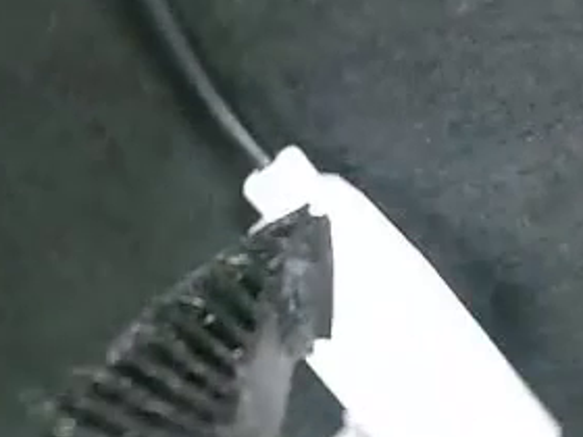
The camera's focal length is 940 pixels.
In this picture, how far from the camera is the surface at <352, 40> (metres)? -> The z-distance from the camera to the surface at <352, 40> is 0.138 m.
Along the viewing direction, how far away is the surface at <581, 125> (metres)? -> From the look of it, the surface at <581, 125> is 0.142 m from the camera.
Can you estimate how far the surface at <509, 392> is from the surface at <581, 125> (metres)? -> The straight-line distance between the surface at <581, 125> and the surface at <509, 392> is 0.042 m.
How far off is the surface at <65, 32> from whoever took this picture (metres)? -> The camera sees the surface at <65, 32> at a depth of 0.138 m.
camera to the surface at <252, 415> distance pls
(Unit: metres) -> In this image, the depth of the surface at <252, 415> is roughly 0.108 m.
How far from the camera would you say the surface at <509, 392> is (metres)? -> The estimated depth of the surface at <509, 392> from the camera is 0.143 m.
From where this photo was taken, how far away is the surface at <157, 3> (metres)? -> The estimated depth of the surface at <157, 3> from the camera is 0.136 m.
